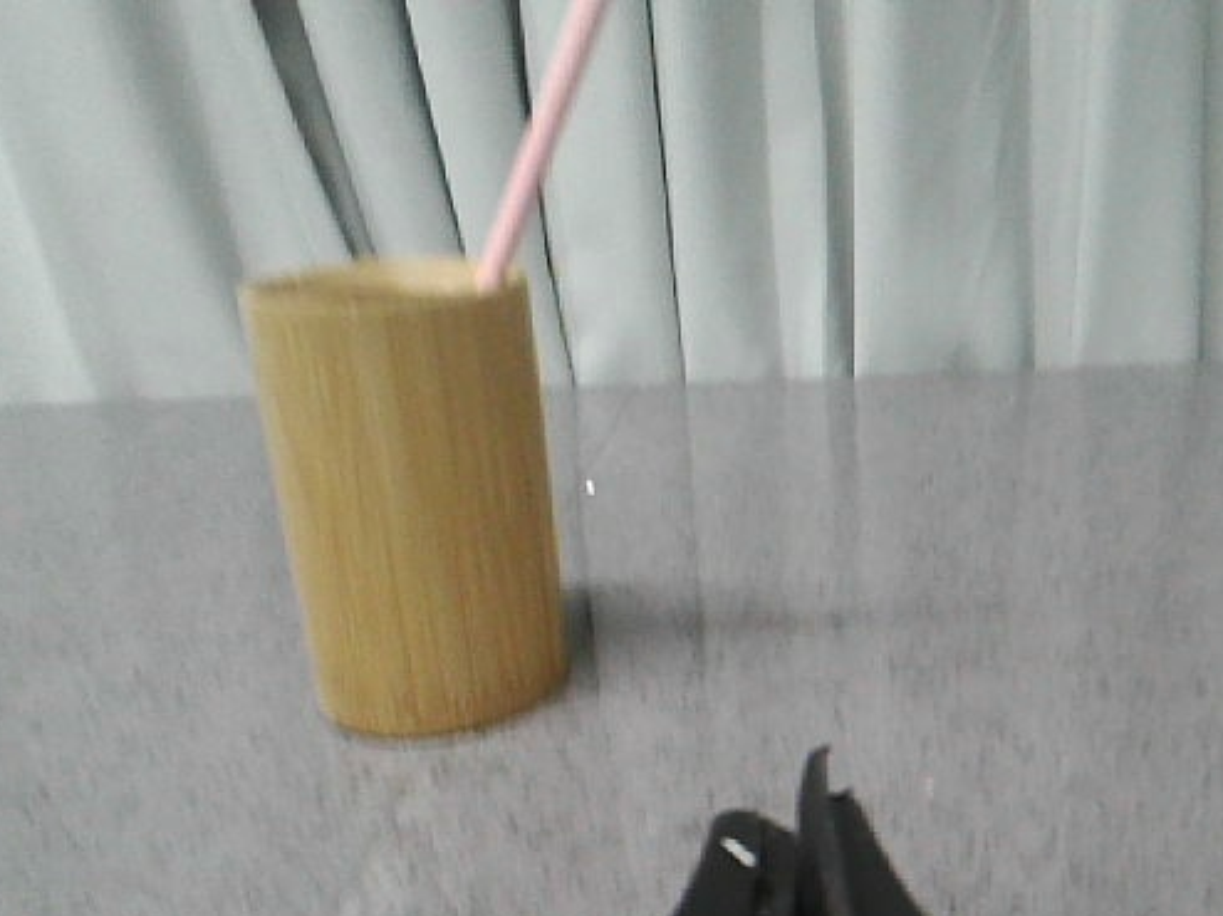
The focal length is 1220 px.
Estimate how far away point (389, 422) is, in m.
0.337
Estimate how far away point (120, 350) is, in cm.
78.7
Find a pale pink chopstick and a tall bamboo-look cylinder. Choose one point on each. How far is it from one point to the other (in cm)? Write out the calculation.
Pale pink chopstick: at (553, 97), depth ≈ 32.4 cm
Tall bamboo-look cylinder: at (397, 372), depth ≈ 33.2 cm
Difference in the image plane ≈ 8.4 cm
Depth difference = 33.2 − 32.4 = 0.8 cm
Straight-line distance = √(difference in the image plane² + depth difference²) = √(8.4² + 0.8²) = 8.4 cm
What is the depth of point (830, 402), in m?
0.726
